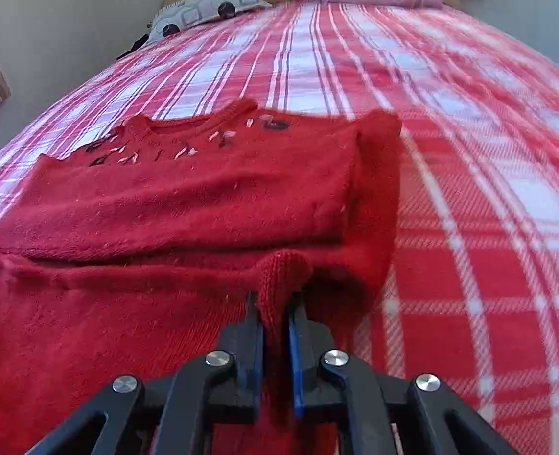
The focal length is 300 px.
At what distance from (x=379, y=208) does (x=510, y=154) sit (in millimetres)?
150

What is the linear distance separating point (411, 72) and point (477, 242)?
1.006ft

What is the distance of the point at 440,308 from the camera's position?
0.393 feet

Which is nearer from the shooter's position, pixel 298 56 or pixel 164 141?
pixel 164 141

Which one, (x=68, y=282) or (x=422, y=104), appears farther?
(x=422, y=104)

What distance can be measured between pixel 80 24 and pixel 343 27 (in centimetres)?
189.1

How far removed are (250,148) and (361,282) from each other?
0.487ft

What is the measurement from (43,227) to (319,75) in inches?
14.59

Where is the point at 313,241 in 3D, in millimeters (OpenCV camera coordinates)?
(15, 7, 136)

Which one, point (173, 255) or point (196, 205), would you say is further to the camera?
point (196, 205)

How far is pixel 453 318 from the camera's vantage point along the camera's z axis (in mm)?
114

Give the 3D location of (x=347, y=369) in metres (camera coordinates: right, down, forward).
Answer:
(0.018, 0.038, 0.073)

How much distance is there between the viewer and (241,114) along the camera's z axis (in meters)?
0.292

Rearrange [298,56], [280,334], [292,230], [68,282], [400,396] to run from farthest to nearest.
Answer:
[298,56] > [68,282] > [292,230] > [280,334] > [400,396]

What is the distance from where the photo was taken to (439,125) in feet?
0.764

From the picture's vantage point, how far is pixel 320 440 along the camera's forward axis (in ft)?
0.295

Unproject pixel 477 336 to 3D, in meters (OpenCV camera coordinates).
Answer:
(0.088, 0.048, 0.105)

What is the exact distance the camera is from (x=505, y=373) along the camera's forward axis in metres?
0.090

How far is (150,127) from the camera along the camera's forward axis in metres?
0.320

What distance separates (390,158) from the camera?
0.602ft

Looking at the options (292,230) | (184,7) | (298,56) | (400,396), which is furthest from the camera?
(184,7)

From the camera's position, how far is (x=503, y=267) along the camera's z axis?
124mm

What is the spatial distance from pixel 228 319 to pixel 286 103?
25.7 cm
